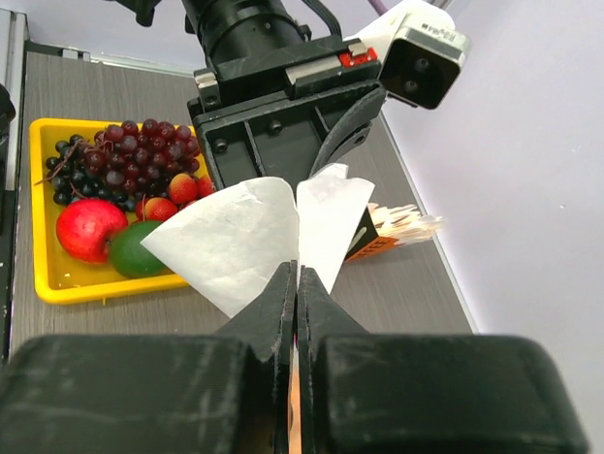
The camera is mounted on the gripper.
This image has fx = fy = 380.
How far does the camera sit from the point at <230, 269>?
6.4 inches.
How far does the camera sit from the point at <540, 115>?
24.5 inches.
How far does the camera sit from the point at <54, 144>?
19.5 inches.
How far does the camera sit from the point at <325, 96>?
7.6 inches.
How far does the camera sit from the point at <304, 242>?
5.9 inches.
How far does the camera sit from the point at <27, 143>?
20.4 inches.
